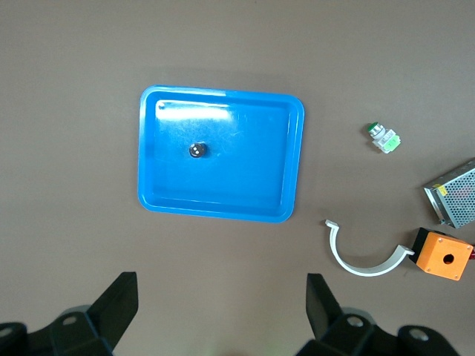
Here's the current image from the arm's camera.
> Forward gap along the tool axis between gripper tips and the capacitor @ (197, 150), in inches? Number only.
16.7
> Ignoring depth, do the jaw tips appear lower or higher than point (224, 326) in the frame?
Higher.
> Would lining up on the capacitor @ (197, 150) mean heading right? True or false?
False.
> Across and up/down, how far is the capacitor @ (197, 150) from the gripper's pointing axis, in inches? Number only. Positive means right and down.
[-3.0, -3.5]
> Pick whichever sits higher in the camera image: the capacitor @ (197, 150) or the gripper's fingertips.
The capacitor @ (197, 150).
